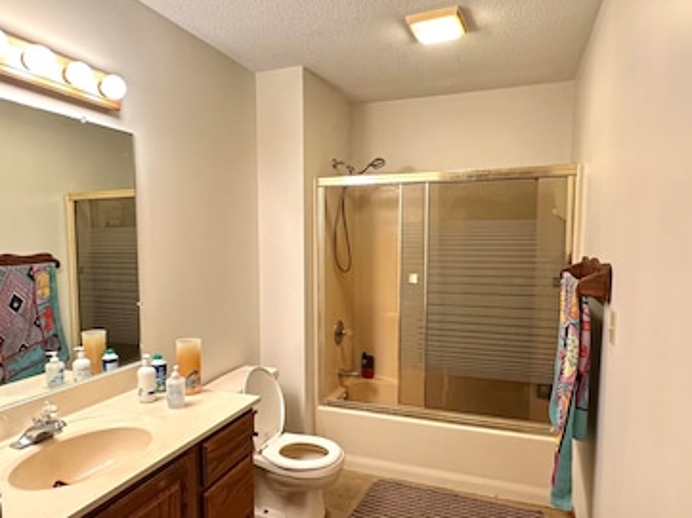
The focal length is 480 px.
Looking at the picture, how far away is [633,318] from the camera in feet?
4.87

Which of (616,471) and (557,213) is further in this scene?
(557,213)

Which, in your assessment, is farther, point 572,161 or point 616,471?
point 572,161

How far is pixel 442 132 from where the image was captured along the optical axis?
11.8ft

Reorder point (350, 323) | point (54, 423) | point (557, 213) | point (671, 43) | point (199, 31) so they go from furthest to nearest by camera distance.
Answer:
point (350, 323)
point (557, 213)
point (199, 31)
point (54, 423)
point (671, 43)

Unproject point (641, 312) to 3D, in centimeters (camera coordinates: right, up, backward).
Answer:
(82, -16, -140)

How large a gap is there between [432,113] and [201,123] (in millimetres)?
1789

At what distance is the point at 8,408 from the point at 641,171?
2.13 meters

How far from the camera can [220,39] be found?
2.52m

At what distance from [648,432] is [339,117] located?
9.18 ft

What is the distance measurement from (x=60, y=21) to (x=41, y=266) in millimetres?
917

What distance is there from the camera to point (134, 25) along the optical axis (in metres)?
2.10

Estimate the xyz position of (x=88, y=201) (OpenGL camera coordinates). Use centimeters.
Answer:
(-104, 23, -188)

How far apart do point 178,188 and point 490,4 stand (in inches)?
65.6

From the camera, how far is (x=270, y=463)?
2.30 meters

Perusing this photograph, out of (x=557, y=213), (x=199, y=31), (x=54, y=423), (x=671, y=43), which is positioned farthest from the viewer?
(x=557, y=213)

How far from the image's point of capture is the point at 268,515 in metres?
2.46

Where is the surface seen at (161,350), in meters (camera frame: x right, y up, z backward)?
(-0.89, -0.44, -2.21)

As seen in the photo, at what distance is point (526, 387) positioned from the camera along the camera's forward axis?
3.03 meters

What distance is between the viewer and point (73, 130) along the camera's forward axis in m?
1.82

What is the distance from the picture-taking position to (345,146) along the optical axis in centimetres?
364

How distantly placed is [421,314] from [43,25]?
8.46ft
